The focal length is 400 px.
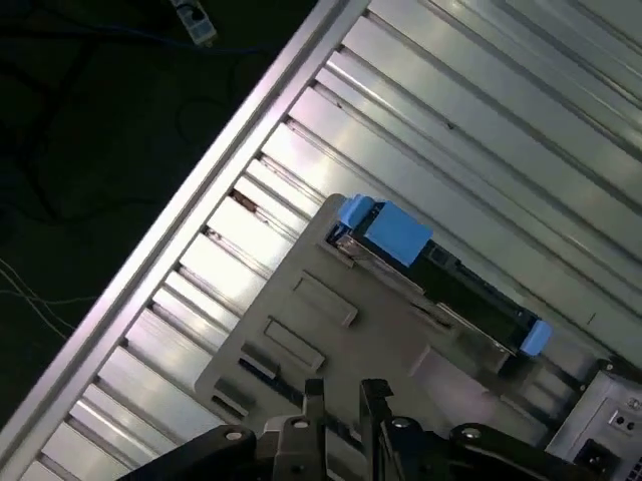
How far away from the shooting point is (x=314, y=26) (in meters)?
0.351

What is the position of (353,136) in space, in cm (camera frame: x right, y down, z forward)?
(3.1, -9.5, 35.1)

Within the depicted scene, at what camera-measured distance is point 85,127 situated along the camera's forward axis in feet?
3.800

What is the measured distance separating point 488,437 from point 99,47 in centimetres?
141.4

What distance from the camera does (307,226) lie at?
0.341 metres

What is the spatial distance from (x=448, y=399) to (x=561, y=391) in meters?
0.102

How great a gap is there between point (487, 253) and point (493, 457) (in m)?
0.271

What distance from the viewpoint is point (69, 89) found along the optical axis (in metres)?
1.162

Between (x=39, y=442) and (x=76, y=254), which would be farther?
(x=76, y=254)

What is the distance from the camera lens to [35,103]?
1.153 meters

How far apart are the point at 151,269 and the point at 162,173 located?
90.0 cm

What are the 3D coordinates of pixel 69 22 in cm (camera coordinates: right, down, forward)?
(-73.4, -65.7, 116.1)

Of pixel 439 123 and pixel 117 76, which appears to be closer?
pixel 439 123

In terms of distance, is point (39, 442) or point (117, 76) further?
point (117, 76)

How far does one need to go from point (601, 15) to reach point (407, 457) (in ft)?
1.420

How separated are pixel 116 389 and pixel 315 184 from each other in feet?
0.812

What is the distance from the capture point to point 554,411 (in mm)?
344

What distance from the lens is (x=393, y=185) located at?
35.0 cm

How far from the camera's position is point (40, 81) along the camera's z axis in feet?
3.732

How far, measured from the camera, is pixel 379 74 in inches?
13.96

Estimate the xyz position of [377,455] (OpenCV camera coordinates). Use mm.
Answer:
(17, 61, 115)
